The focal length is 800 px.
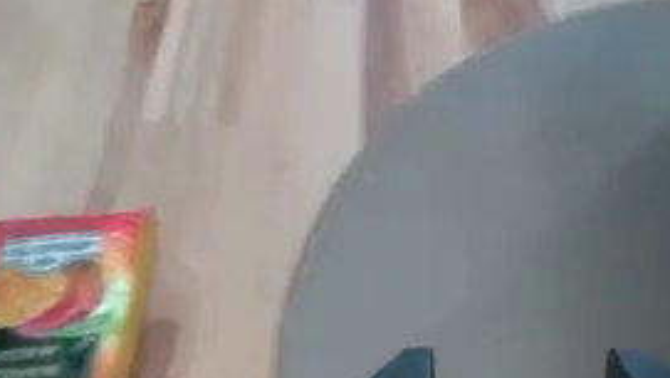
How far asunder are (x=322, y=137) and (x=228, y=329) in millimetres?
91

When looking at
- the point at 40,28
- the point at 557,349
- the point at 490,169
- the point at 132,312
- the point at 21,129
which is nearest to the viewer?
the point at 557,349

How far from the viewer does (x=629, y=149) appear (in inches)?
11.62

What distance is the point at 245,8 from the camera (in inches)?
14.92

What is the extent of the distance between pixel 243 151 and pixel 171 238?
0.046m

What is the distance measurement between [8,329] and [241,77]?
0.137 m

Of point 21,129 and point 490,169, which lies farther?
point 21,129

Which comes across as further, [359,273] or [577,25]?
[577,25]

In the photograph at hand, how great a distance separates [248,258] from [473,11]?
16.4cm

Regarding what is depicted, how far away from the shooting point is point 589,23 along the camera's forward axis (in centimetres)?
35.1

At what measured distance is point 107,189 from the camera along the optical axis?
0.308 metres

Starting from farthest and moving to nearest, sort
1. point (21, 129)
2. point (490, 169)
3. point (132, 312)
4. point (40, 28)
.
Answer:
point (40, 28) → point (21, 129) → point (490, 169) → point (132, 312)

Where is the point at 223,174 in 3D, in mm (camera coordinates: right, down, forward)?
(-40, -5, 307)

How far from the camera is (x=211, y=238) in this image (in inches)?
11.31

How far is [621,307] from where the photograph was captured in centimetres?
24.7

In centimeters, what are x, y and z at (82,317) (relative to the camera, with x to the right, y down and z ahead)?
(-7.9, 4.2, 26.6)

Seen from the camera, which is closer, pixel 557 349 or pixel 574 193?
pixel 557 349

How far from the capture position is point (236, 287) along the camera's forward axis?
0.889ft

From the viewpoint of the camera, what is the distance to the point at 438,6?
369 millimetres

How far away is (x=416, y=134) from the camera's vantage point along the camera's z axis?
1.022ft

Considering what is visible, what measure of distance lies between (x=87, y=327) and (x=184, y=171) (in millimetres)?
72

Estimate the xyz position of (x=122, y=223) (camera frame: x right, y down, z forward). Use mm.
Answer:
(-73, 13, 292)

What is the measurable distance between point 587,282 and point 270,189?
0.119 meters
